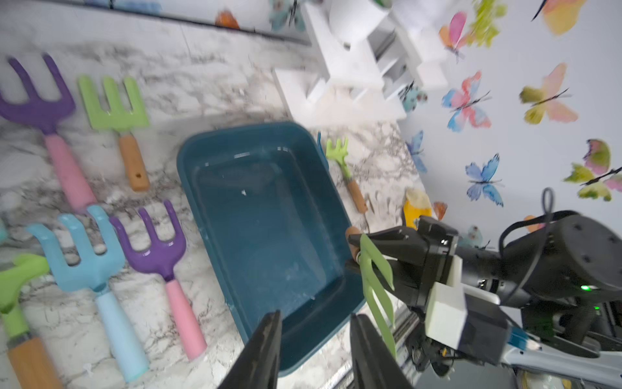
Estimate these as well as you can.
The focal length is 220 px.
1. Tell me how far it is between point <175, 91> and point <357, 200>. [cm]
~42.7cm.
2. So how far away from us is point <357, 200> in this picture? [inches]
~21.1in.
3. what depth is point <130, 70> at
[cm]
~36.5cm.
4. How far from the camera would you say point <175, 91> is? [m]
~0.393m.
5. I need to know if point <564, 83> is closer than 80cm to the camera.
Yes.
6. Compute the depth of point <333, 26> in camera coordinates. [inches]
~15.7in.
